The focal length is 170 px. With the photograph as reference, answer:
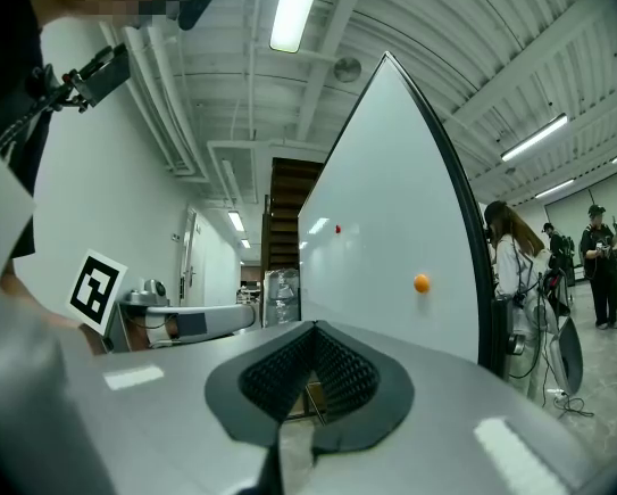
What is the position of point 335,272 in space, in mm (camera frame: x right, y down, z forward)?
(96, 89, 600)

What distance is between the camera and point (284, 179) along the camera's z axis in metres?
2.263

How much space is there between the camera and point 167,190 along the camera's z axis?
178.6 cm

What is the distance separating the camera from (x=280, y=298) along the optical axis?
8.002ft

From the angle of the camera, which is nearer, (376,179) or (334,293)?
(376,179)

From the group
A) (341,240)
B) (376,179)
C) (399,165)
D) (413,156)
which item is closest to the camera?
(413,156)

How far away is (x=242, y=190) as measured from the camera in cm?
278.4

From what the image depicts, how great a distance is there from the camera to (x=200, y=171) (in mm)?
1964

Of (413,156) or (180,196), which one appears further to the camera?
(180,196)

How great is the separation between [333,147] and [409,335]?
2.194 feet

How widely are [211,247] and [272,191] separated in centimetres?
204.7

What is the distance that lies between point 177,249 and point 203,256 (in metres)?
0.888

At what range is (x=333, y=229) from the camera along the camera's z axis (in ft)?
2.041

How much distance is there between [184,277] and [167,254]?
55.7 cm

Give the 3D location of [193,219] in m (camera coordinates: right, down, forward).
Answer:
(-1.864, -0.440, 2.484)

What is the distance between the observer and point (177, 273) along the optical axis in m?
2.185

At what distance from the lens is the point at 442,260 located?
218 mm
